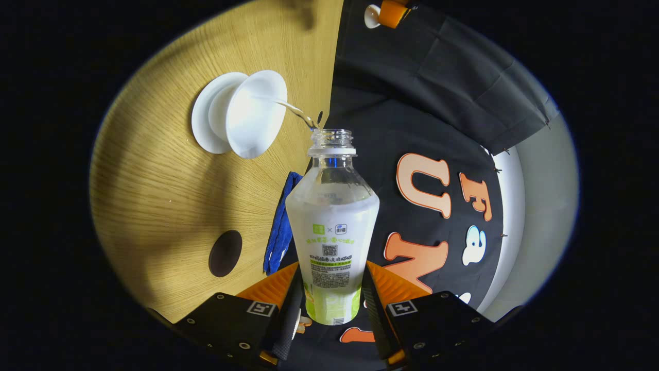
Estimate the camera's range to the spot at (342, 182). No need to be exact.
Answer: roughly 0.10 meters
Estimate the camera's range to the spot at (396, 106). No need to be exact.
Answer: roughly 0.80 meters
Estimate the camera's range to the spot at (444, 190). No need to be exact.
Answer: roughly 0.66 meters
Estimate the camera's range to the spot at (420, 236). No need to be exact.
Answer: roughly 0.57 meters
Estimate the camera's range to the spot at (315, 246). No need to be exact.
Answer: roughly 0.09 meters
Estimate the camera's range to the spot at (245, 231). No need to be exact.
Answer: roughly 0.27 meters
